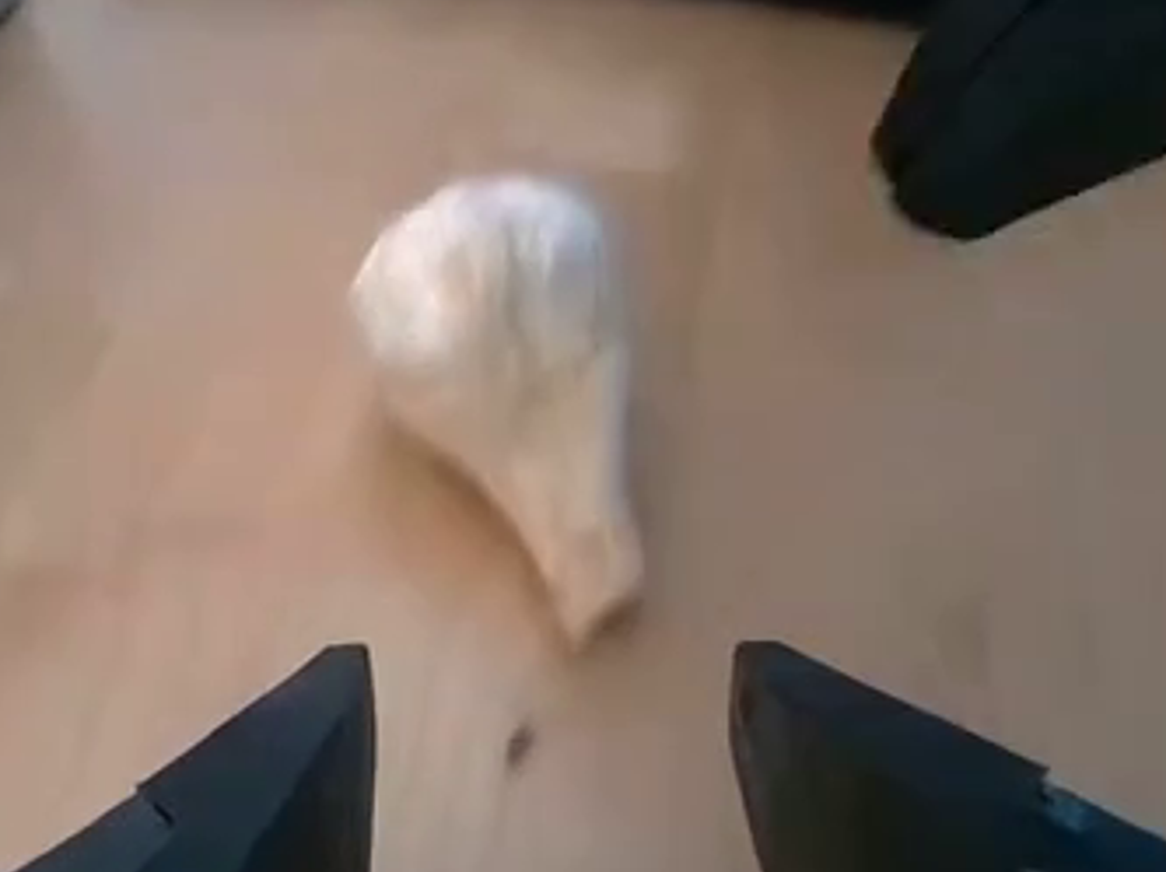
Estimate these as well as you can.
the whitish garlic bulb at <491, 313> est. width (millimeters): 29
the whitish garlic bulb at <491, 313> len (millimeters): 65
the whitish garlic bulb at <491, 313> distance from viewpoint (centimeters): 15.1
